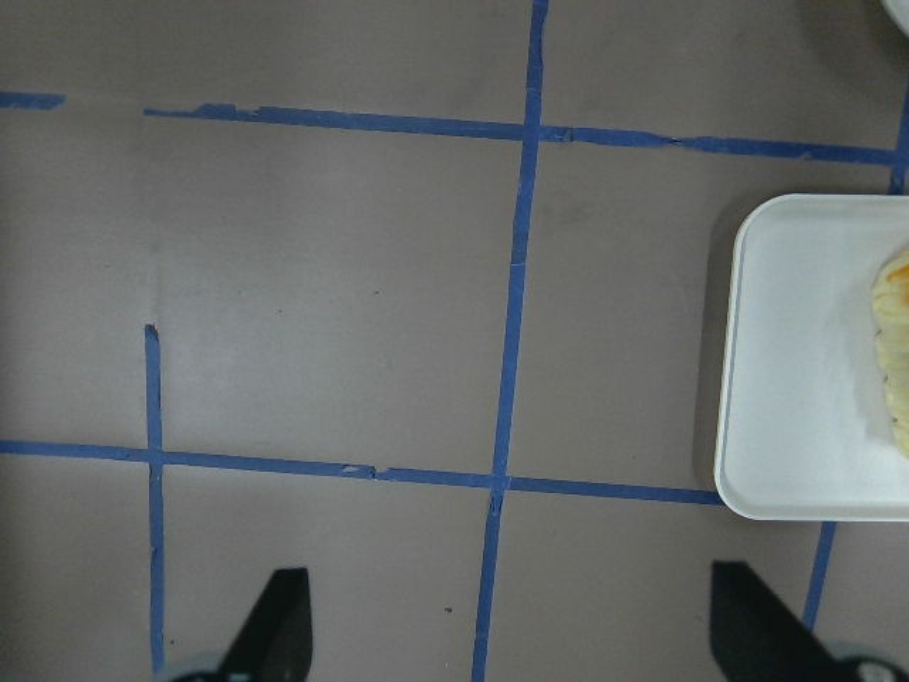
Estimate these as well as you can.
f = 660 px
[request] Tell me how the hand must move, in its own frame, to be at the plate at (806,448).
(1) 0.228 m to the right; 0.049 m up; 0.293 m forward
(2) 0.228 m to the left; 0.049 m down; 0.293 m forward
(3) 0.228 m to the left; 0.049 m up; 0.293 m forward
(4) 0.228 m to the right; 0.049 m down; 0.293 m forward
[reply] (4)
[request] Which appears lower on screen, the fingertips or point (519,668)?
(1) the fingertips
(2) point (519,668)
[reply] (2)
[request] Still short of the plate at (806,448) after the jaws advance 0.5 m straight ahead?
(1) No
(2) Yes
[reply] (1)
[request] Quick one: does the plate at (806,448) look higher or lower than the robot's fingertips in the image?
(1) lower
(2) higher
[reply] (2)
